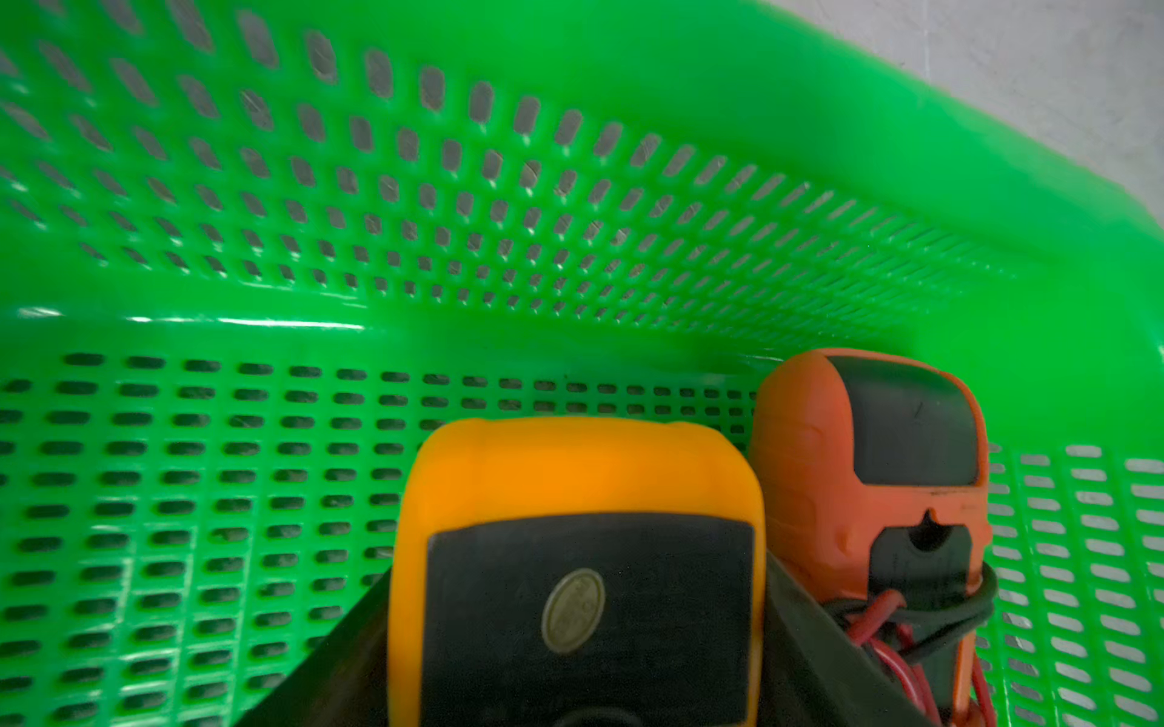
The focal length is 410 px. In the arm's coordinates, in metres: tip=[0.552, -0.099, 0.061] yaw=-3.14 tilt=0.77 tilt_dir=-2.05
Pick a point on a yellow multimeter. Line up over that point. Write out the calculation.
Yellow multimeter: pixel (579, 567)
Spot straight below the gripper: (581, 577)
Error right in the image ≈ -0.013 m
Error up in the image ≈ 0.011 m
Image right, in the arm's axes = (cos(yaw), sin(yaw)) = (cos(-3.14), sin(-3.14)) = (-1.000, -0.002)
Image up, in the arm's axes = (-sin(yaw), cos(yaw)) = (0.002, -1.000)
Move = error right × image right + error up × image up = -0.013 × (-1.000, -0.002) + 0.011 × (0.002, -1.000) = (0.013, -0.011) m
New position = tip + move = (0.552, -0.099) + (0.013, -0.011) = (0.565, -0.110) m
Distance to move = √(0.013² + (-0.011)²) = 0.017 m
Lined up to begin with (within 0.02 m)? 0.017 < 0.02, so yes
